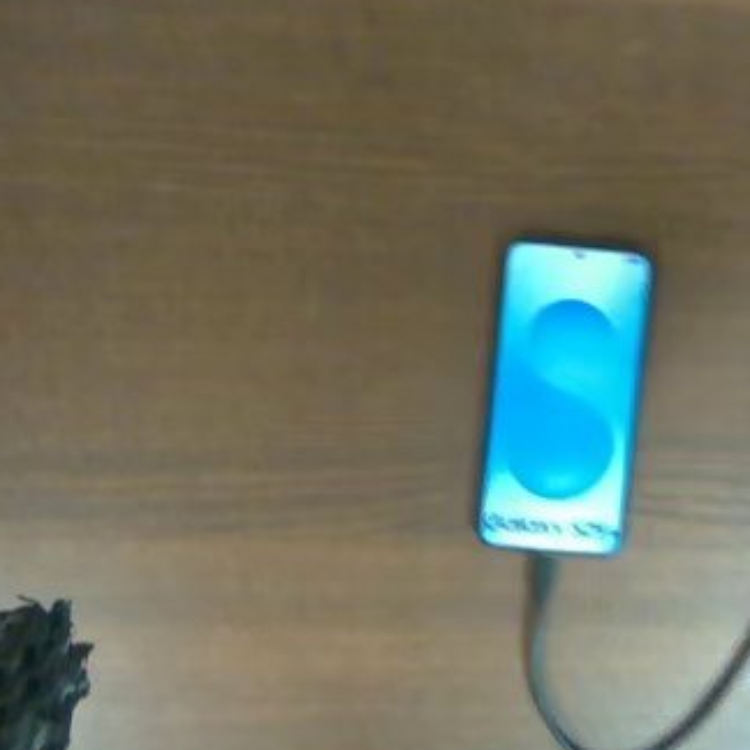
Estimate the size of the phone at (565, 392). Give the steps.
True size ~ 15.9 cm
Endpoints: (550, 552), (580, 246)
Size in pixels = sqrt((580 - 550)**2 + (552 - 246)**2) = 307 px
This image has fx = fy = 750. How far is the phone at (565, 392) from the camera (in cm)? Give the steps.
Distance from the camera = focal length * true size / size in pixels = 750 * 15.9 / 307 = 38.8 cm
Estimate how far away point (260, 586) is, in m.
0.394
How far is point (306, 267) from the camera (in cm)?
38.3
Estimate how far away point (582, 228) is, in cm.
38.8
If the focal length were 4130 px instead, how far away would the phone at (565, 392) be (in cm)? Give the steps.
Distance from the camera = focal length * true size / size in pixels = 4130 * 15.9 / 307 = 213.9 cm
